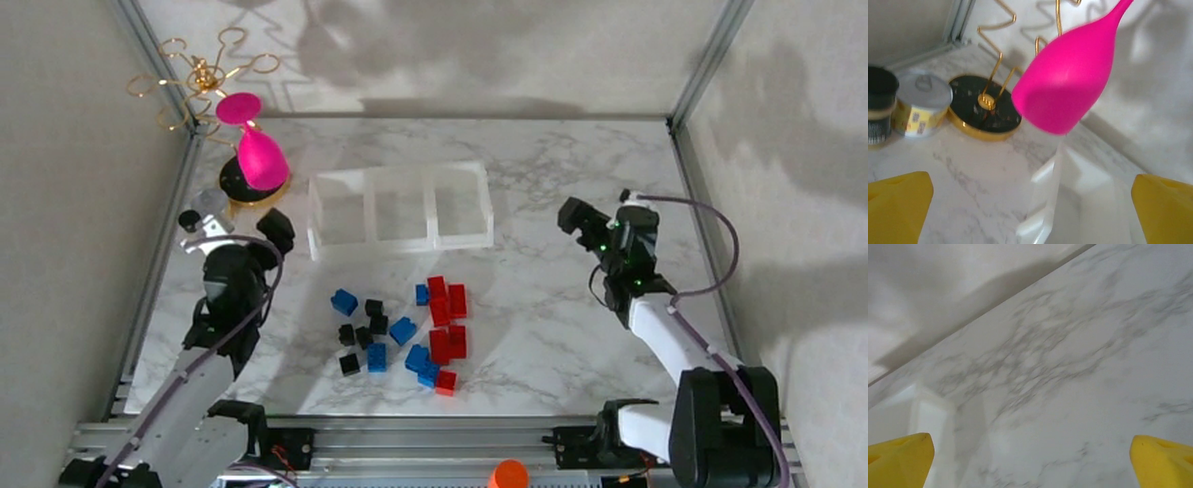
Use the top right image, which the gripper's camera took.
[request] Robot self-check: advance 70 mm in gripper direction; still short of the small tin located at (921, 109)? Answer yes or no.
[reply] Yes.
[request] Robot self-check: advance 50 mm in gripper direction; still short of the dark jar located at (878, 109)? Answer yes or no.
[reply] Yes.
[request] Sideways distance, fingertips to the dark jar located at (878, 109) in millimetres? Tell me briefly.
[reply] Best guess: 153 mm left.
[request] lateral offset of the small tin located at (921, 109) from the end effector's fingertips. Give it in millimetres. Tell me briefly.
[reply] Roughly 139 mm left for the small tin located at (921, 109).
